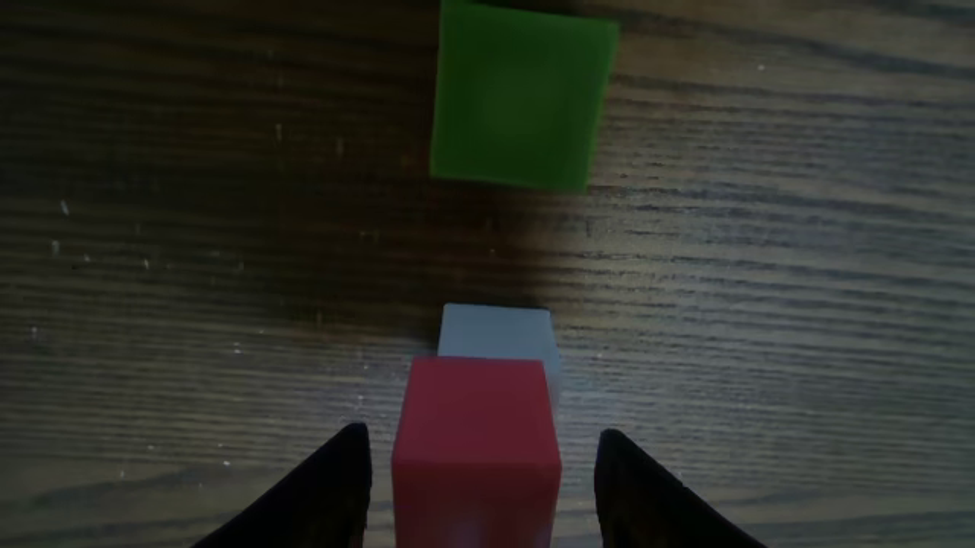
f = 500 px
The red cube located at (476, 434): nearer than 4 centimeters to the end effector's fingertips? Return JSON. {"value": true}
